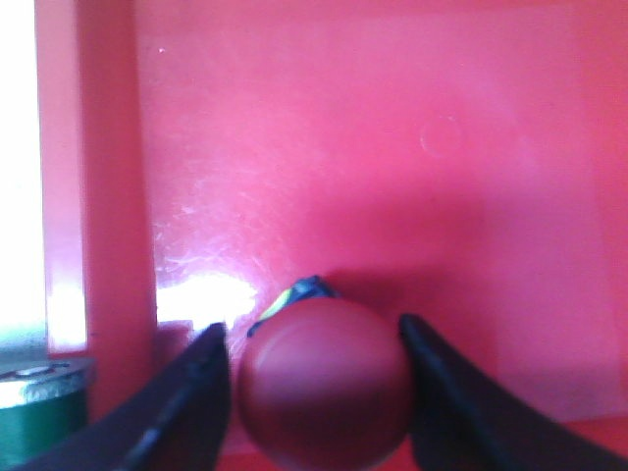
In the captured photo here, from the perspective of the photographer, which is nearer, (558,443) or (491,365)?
(558,443)

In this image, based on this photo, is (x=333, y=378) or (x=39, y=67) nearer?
(x=333, y=378)

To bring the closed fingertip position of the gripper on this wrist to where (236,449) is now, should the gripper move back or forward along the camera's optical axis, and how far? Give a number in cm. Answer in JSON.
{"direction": "forward", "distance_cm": 5.4}

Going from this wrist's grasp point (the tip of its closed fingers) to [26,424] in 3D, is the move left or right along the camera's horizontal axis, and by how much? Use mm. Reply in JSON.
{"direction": "left", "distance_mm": 66}

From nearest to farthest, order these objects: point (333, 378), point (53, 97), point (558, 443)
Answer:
point (558, 443) < point (333, 378) < point (53, 97)

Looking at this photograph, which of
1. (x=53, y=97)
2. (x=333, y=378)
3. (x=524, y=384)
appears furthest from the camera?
(x=524, y=384)

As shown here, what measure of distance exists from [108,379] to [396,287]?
10.3 cm

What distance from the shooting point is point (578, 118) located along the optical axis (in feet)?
0.622

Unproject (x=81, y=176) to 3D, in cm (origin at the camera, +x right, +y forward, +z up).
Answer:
(-7.1, 15.2, 1.5)

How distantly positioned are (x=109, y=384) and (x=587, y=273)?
17.3 centimetres

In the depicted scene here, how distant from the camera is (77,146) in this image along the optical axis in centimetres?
15.2

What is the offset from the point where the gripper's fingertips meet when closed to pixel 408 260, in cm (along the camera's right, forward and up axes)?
(3.4, 6.6, 1.8)

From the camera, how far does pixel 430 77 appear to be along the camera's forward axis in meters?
0.190

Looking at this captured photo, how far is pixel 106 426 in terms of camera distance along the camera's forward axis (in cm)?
7.3

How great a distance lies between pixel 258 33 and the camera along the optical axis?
0.190 metres

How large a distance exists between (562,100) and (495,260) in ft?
0.225

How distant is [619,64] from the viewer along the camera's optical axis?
0.192 meters

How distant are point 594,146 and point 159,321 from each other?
17.8cm

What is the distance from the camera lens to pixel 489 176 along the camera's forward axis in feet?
0.612

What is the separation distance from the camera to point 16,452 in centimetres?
10.6

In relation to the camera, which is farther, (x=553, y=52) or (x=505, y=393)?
(x=553, y=52)

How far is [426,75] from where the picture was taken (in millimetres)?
190

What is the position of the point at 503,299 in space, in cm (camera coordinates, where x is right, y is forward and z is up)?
(7.2, 18.2, -2.8)

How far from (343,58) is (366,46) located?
0.010 m

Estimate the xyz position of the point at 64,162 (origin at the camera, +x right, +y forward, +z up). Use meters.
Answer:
(-0.076, 0.151, 0.019)

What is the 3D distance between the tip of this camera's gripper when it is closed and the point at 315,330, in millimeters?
21
